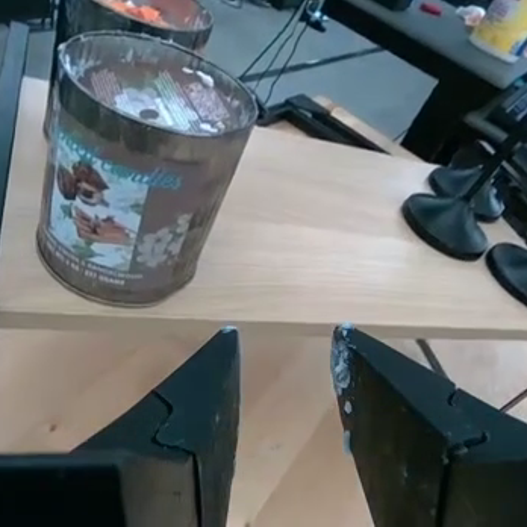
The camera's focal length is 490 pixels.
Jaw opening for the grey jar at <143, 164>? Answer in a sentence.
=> The breadth of the grey jar at <143, 164> is about 6.9 cm.
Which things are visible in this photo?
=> Plastic containers, a wooden surface, black gripper jaws, black round-based objects, cables, a dark table
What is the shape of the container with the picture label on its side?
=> The container is roughly cylindrical.
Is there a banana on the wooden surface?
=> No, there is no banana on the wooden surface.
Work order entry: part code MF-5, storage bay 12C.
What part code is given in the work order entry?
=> The part code given is MF-5.
